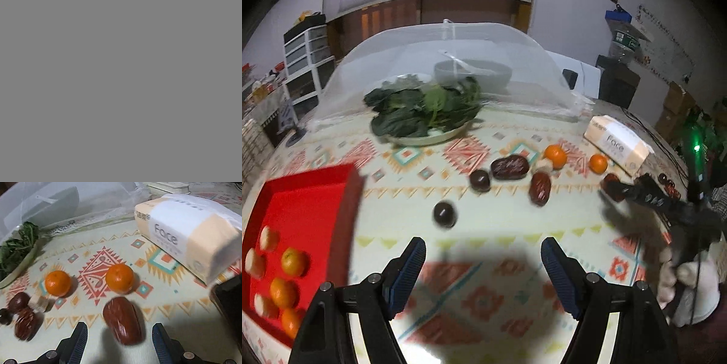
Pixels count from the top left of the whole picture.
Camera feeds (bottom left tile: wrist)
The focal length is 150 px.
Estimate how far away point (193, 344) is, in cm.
11.7
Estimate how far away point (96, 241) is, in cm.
26.3
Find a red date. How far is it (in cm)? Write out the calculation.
Pixel: (123, 322)
Edges: (114, 297), (129, 345)
Size in the image = √((129 - 114)² + (345 - 297)²) = 50 px
True size ≈ 4.4 cm
Depth = focal length × true size / size in the image = 150 × 4.4 / 50 = 13.2 cm
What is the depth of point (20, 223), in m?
0.286
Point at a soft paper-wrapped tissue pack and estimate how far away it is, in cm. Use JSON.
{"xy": [191, 235], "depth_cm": 12.6}
